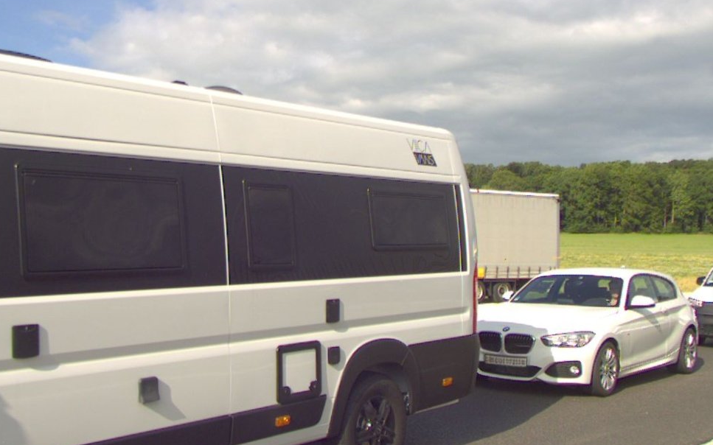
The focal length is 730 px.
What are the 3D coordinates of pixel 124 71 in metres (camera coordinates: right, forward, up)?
(-1.19, 3.68, 0.76)

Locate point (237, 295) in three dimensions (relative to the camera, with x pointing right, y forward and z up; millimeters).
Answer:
(-670, 4074, -396)

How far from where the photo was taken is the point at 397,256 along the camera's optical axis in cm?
520

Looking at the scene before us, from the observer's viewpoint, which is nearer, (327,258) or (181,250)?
(181,250)

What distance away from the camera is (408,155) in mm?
5536

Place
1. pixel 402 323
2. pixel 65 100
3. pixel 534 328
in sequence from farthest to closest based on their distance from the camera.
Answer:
1. pixel 534 328
2. pixel 402 323
3. pixel 65 100

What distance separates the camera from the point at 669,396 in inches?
343

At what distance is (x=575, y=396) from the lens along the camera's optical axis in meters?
8.53

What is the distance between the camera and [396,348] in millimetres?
5129

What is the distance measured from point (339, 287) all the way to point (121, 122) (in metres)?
1.80

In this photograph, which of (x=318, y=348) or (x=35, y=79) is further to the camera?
(x=318, y=348)

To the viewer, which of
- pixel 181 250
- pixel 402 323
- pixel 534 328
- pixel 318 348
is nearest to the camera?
pixel 181 250

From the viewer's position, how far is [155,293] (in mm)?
3630

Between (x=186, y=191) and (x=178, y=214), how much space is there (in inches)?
5.2

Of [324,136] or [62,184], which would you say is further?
[324,136]

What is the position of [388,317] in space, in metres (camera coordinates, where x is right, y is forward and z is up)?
(0.21, 5.13, -0.63)

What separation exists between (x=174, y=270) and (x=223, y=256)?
14.8 inches

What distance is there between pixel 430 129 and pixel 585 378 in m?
4.01

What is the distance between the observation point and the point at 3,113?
3.12m

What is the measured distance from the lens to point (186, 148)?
3906mm

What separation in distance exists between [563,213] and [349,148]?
1045 inches

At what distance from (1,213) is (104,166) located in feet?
1.94

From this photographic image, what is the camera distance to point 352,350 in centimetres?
483
